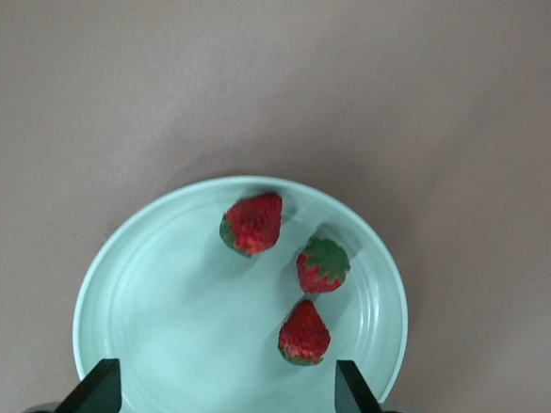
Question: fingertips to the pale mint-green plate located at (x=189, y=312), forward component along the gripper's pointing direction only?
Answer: 6.7 cm

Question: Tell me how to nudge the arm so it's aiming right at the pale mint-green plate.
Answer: 2.9 cm left, then 0.4 cm up

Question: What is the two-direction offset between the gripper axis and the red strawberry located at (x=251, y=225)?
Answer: 0.9 cm right, then 6.1 cm up

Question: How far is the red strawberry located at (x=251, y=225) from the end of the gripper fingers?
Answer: 7.4 cm

